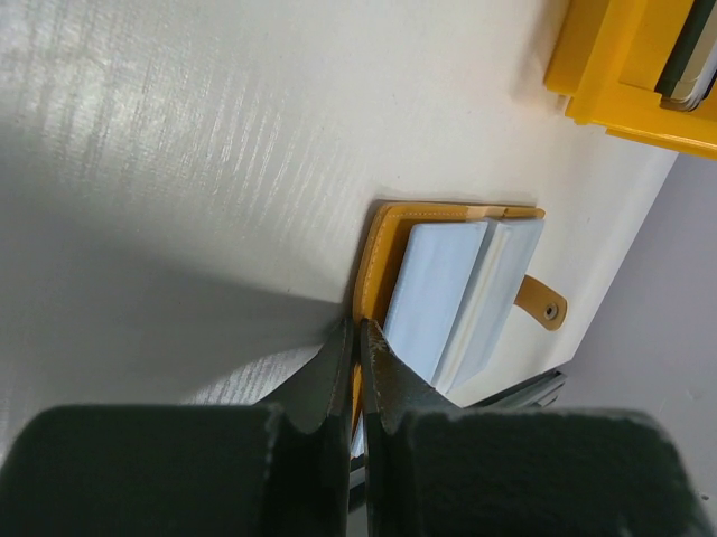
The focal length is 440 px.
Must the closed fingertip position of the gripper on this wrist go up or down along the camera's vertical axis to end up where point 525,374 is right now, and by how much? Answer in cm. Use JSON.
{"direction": "down", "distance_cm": 9.0}

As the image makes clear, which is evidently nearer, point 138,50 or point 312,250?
point 138,50

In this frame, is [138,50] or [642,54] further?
[642,54]

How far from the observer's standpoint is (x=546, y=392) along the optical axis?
2.086 feet

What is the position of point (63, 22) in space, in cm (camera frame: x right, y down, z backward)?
(-4.1, -3.6, -6.3)

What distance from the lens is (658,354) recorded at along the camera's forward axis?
0.686 m

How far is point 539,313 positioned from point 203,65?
0.236m

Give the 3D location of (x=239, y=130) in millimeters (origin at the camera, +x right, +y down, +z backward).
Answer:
(-24, -29, -90)

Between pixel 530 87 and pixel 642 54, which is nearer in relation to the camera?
pixel 642 54

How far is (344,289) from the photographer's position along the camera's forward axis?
0.143m

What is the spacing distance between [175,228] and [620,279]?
78.6 cm

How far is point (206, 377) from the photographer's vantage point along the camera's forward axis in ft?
0.372

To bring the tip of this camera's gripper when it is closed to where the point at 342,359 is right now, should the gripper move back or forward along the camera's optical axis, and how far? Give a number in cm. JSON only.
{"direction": "back", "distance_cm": 4.6}

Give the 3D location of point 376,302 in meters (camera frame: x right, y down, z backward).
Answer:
(0.008, 0.010, -0.152)

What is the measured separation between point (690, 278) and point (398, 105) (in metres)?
0.743

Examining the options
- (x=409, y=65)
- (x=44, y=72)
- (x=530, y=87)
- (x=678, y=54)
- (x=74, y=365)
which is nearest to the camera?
(x=44, y=72)

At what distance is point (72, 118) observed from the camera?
0.224 ft

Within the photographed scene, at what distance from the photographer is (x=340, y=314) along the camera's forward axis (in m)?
0.147

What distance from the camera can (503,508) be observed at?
28 millimetres

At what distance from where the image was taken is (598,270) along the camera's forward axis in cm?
53.5

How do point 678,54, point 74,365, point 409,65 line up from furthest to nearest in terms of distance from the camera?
point 678,54 > point 409,65 > point 74,365

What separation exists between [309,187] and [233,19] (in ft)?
0.137

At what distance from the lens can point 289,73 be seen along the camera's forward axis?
0.094 metres

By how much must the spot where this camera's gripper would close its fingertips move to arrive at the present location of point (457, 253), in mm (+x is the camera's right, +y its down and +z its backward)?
(42, -25, -23)

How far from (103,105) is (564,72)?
0.596ft

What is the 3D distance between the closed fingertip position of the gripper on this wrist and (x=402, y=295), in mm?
21

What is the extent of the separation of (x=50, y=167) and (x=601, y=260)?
56.3 centimetres
